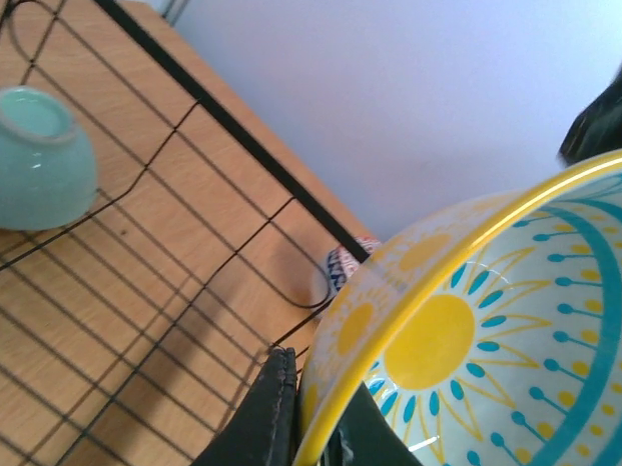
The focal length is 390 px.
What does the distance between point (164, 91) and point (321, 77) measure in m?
0.297

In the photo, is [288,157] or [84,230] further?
[288,157]

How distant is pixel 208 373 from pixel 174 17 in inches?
27.68

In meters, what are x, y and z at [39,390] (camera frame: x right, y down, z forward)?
(-0.179, 0.104, 0.254)

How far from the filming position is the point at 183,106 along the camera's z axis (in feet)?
1.907

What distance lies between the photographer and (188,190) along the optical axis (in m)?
0.475

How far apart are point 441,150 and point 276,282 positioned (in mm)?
432

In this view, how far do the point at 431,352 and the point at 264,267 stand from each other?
36.9cm

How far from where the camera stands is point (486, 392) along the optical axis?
13.8 centimetres

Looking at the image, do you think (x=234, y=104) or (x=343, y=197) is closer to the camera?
(x=234, y=104)

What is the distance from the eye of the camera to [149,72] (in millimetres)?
572

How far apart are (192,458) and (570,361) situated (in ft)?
0.887

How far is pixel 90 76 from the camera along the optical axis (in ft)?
1.557

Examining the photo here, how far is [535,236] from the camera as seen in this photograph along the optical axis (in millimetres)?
121

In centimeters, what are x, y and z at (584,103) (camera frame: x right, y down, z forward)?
(44.7, -21.2, 64.1)

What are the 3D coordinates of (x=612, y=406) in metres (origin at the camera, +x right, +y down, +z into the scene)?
(0.097, 0.056, 0.127)

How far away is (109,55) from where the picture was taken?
20.80 inches

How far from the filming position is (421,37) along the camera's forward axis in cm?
66.3

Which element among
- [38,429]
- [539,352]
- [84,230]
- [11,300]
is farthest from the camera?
[84,230]

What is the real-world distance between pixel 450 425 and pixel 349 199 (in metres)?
0.697

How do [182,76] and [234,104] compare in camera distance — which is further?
[234,104]

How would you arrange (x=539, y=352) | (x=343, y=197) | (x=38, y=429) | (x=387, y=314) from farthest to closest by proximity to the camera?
1. (x=343, y=197)
2. (x=38, y=429)
3. (x=539, y=352)
4. (x=387, y=314)

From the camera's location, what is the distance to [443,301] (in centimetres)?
12.7
